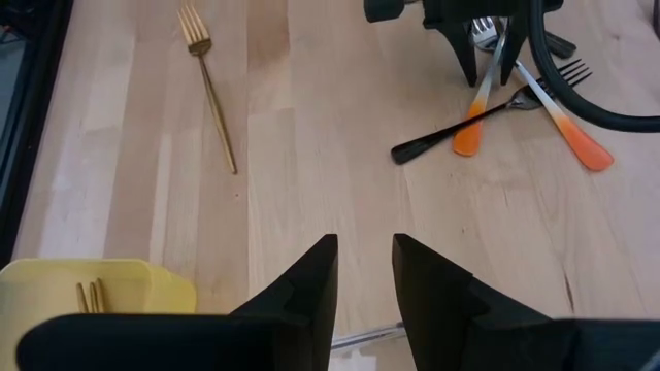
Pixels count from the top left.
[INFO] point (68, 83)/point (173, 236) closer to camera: point (173, 236)
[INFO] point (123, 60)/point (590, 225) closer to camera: point (590, 225)
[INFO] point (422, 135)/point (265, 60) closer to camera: point (422, 135)
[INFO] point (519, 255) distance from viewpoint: 248 millimeters
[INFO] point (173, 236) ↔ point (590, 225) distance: 340 millimeters
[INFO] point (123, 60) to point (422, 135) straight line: 354 millimeters
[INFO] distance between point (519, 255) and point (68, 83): 504 millimeters
